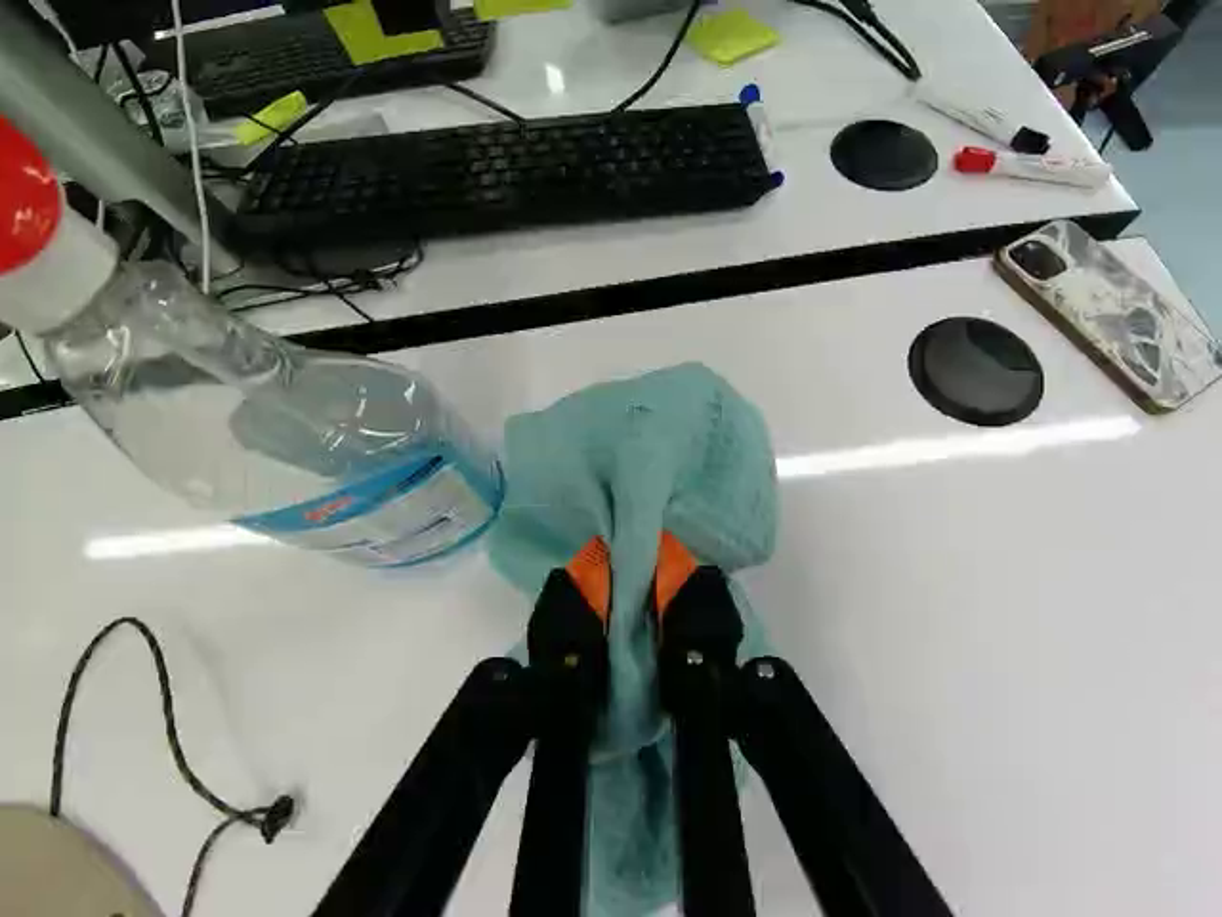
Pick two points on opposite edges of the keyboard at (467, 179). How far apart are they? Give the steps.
Actual size ≈ 42.9 cm
Edges: (243, 201), (760, 152)
Size in pixels = √((760 − 243)² + (201 − 152)²) = 519 px
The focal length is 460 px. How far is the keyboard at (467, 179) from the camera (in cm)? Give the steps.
Depth = focal length × actual size ÷ size in pixels = 460 × 42.9 ÷ 519 = 38.0 cm
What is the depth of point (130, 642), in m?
0.29
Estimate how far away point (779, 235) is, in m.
0.37
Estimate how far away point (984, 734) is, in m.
0.24
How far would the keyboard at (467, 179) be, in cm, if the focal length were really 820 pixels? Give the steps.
Depth = focal length × actual size ÷ size in pixels = 820 × 42.9 ÷ 519 = 67.8 cm
